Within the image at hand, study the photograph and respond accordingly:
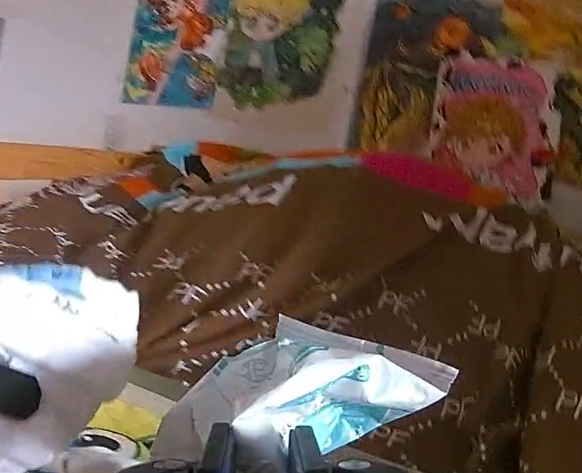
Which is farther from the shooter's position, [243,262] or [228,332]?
[243,262]

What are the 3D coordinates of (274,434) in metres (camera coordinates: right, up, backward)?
(-0.004, -0.050, -0.142)

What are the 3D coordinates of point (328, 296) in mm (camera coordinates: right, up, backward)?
(38, -60, -591)

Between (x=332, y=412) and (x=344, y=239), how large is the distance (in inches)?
19.96

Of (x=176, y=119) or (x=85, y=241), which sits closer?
(x=85, y=241)

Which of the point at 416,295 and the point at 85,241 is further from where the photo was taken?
the point at 85,241

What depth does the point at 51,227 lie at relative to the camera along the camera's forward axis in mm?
704

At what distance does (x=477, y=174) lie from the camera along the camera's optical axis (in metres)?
1.08

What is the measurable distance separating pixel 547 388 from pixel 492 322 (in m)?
0.13

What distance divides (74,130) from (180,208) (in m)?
0.77

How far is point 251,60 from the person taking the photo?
122.9 cm

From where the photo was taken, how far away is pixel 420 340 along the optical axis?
555mm

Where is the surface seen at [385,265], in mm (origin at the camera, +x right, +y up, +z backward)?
(102, -31, -626)

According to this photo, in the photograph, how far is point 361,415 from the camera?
159mm

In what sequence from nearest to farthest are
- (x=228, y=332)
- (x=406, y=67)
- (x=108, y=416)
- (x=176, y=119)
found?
(x=108, y=416), (x=228, y=332), (x=406, y=67), (x=176, y=119)

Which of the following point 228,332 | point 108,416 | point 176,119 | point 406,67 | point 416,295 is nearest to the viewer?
point 108,416

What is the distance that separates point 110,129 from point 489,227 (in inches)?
38.76

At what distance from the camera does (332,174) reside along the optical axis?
30.15 inches

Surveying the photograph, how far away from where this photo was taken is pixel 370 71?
1.15 metres

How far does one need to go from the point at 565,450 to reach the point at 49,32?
152.2 cm

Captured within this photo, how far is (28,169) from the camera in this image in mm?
843

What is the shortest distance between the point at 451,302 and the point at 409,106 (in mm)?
626

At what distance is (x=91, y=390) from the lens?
22.2 cm
